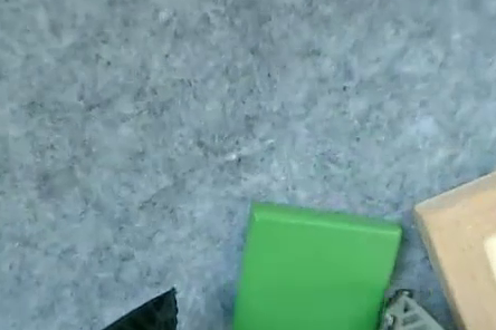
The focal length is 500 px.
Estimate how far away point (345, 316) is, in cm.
12.3
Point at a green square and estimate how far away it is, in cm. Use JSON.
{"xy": [314, 281], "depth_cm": 12.2}
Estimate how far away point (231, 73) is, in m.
0.119
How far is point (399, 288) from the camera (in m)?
0.129
